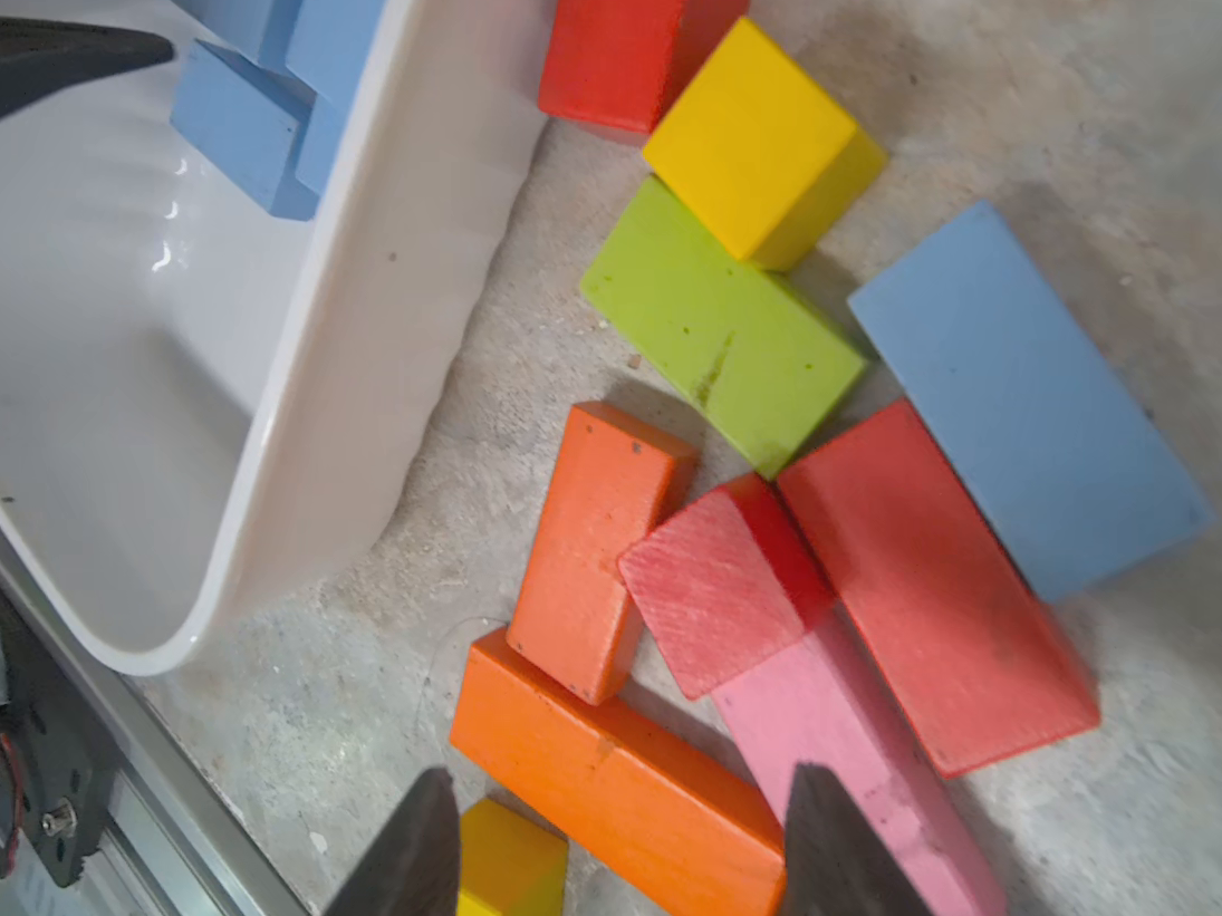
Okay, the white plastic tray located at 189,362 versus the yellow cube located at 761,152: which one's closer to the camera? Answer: the yellow cube
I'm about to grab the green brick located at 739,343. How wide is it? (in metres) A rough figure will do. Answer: 0.03 metres
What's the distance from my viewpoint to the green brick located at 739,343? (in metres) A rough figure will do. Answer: 0.16 metres
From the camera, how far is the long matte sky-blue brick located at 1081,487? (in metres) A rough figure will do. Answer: 0.13 metres
